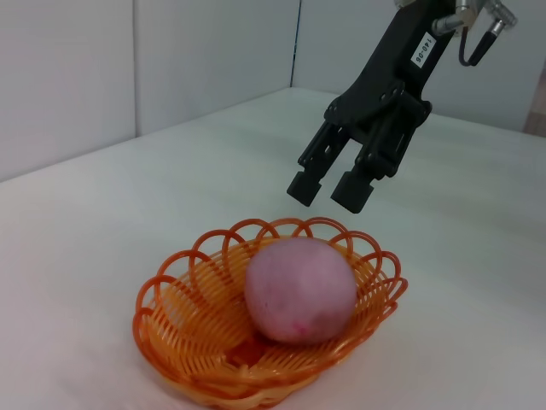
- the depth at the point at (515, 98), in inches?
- 28.0 in or so.
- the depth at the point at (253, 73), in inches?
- 28.5 in or so.
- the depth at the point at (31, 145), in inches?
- 18.0 in or so.
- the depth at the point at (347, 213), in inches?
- 17.7 in or so.
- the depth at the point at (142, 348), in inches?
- 9.1 in or so.
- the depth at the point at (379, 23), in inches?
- 29.2 in or so.
